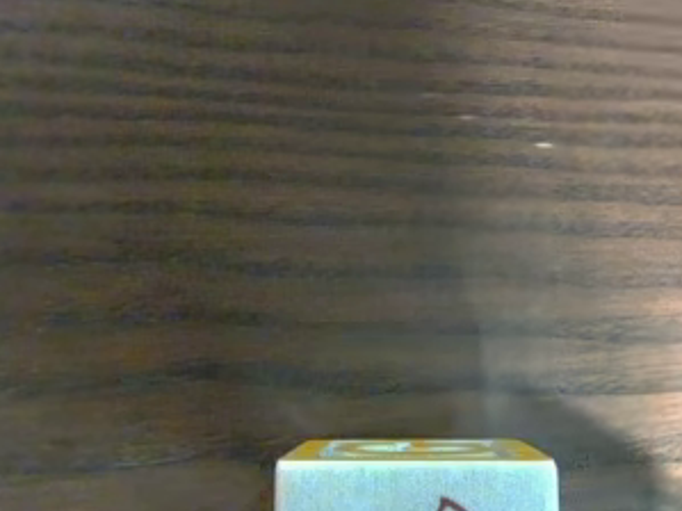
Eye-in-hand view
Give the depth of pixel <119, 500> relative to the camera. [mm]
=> 100
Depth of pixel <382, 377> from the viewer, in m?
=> 0.108
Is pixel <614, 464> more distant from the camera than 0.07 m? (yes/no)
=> yes
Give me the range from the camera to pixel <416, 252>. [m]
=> 0.108
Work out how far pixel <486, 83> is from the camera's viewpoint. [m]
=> 0.110
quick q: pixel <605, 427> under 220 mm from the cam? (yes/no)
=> yes
